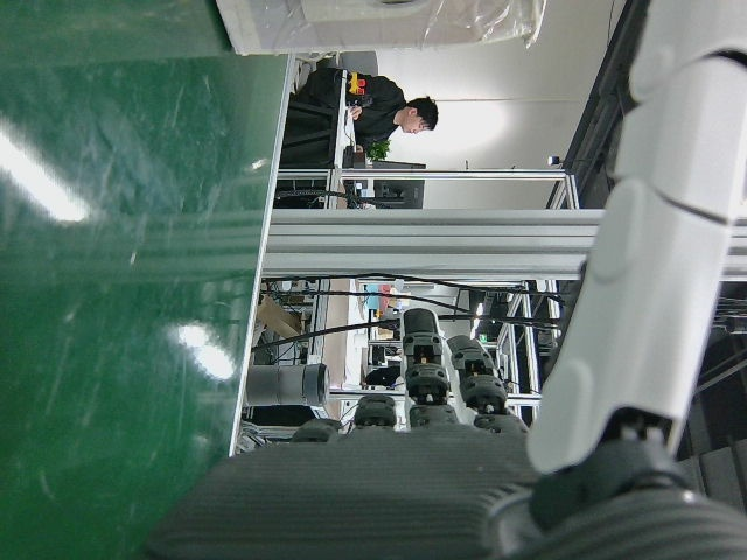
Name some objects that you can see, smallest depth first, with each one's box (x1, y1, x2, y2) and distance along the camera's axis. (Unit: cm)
1. clear plastic bag: [217, 0, 546, 54]; 26.3 cm
2. gray cylinder: [246, 364, 329, 406]; 92.8 cm

